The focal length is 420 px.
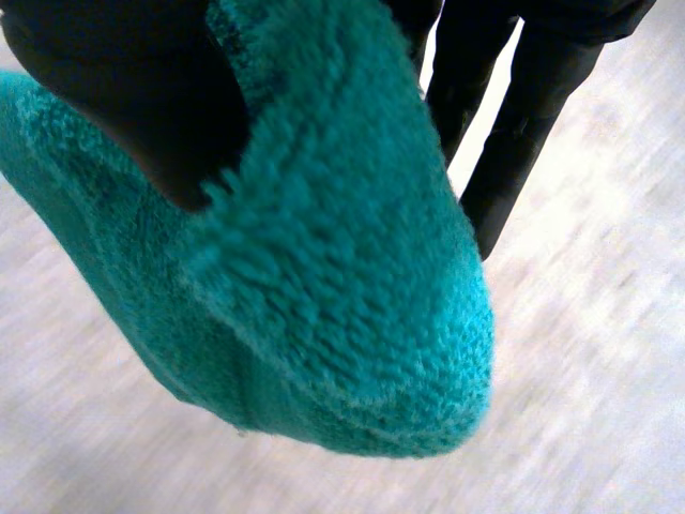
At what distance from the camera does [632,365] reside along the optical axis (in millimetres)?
567

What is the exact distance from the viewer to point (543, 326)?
0.56 metres

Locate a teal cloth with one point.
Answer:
[344, 277]

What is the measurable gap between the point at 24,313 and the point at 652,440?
0.75 metres

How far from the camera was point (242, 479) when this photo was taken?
0.41 meters

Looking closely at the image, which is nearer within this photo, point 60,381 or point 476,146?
point 60,381

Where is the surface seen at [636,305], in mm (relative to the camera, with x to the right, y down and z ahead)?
(429, 75, 602)

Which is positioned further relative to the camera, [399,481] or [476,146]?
[476,146]

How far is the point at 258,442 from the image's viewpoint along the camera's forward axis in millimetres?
429

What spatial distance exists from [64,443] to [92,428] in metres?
0.03

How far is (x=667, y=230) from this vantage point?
0.67 m

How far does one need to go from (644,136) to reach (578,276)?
0.34 metres

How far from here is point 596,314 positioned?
58.2cm

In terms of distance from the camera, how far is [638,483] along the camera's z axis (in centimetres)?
51.0

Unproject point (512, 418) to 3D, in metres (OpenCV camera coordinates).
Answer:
(0.207, 0.197, 0.502)

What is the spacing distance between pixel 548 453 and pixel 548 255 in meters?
0.26

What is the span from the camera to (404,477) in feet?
1.48

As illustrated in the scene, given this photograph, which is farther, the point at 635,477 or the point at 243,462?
the point at 635,477
